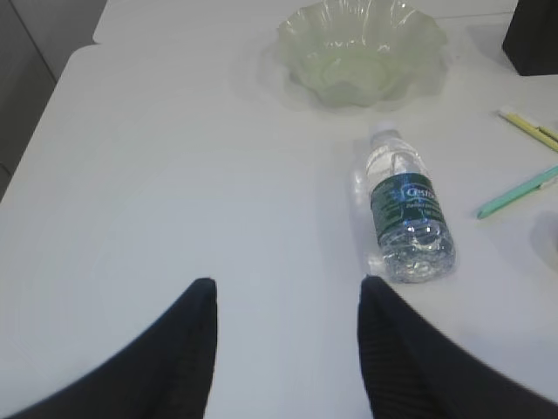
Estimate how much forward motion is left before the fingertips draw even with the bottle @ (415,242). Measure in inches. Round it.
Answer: 9 inches
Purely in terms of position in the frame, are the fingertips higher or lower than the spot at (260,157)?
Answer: lower
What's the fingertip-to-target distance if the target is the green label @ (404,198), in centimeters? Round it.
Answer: 28 centimeters
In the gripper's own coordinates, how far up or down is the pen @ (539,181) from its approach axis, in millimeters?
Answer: down by 73 millimeters
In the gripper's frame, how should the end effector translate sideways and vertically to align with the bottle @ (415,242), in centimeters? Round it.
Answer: right by 11 centimeters / down by 9 centimeters
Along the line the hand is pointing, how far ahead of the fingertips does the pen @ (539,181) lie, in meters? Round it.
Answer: 0.32 meters
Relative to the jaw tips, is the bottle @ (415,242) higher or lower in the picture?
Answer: higher
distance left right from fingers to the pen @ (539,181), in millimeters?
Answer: right by 261 millimeters
